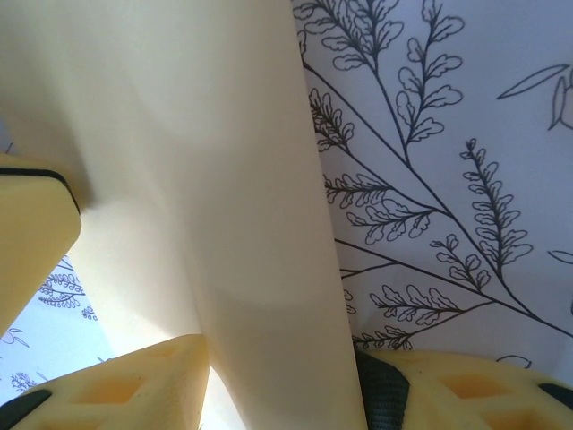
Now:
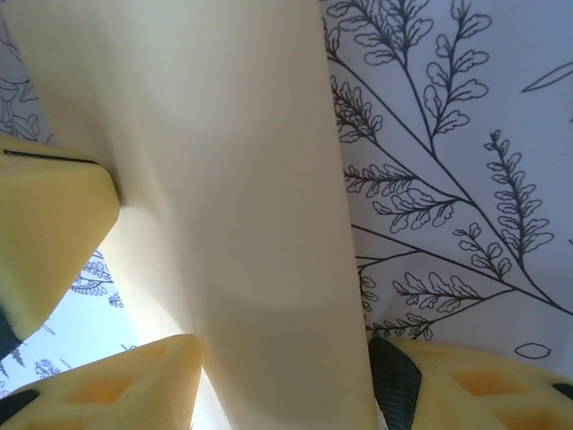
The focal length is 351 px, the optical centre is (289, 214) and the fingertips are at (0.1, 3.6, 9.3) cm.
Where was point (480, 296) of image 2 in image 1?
[459, 309]
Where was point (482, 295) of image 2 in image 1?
[461, 307]
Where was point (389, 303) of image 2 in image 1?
[366, 315]
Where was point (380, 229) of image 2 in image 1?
[355, 241]
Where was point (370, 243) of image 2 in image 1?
[345, 255]
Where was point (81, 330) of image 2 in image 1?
[56, 342]
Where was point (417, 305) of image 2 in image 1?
[395, 317]
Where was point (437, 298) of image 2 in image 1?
[415, 311]
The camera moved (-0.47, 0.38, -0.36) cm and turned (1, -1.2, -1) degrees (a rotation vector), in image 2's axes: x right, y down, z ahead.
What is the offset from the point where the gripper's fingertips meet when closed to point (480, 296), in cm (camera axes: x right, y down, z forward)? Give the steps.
Match in image 1: (459, 309)
Lens distortion: small
Without the rotation = (459, 309) rotated by (-1, 1.2, 1) degrees = (467, 320)
Disparity in y = 320 − 296 = 24 px
Pixels from centre = 320 − 214 = 106 px
Depth = (focal length × move down − pixels from centre × move ahead) ÷ disparity = (351 × 0.38 − 106 × (-0.36)) ÷ 24 = (133.38 − (-38.16)) ÷ 24 = 171.54 ÷ 24 = 7.1 cm
Right of the camera = (x − centre x) × depth ÷ focal length = (480 − 289) × 7.1 ÷ 351 = 3.9 cm
Down from the camera = (y − centre y) × depth ÷ focal length = (296 − 214) × 7.1 ÷ 351 = 1.7 cm
From the fingertips = (right, down, depth) − fingertips = (3.9, 1.7, 7.1) − (0.1, 3.6, 9.3) = (3.8, -1.9, -2.2) cm
Between the fingers? no
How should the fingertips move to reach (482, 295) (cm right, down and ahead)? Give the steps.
Match in image 1: (461, 307)
Lens distortion: small
Without the rotation = (461, 307) rotated by (-1, 1.2, 1) degrees = (469, 318)
Disparity in y = 318 − 295 = 23 px
Pixels from centre = 318 − 214 = 104 px
Depth = (focal length × move down − pixels from centre × move ahead) ÷ disparity = (351 × 0.38 − 104 × (-0.36)) ÷ 23 = (133.38 − (-37.44)) ÷ 23 = 170.82 ÷ 23 = 7.4 cm
Right of the camera = (x − centre x) × depth ÷ focal length = (482 − 289) × 7.4 ÷ 351 = 4.1 cm
Down from the camera = (y − centre y) × depth ÷ focal length = (295 − 214) × 7.4 ÷ 351 = 1.7 cm
From the fingertips = (right, down, depth) − fingertips = (4.1, 1.7, 7.4) − (0.1, 3.6, 9.3) = (4.0, -1.9, -1.9) cm
Between the fingers? no
